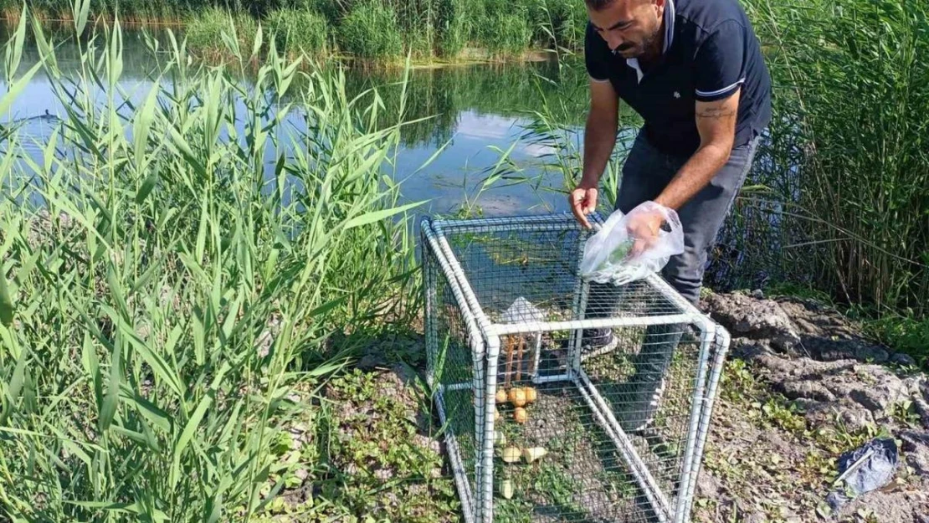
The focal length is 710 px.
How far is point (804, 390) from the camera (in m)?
2.51
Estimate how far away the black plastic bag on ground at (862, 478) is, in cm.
209.2
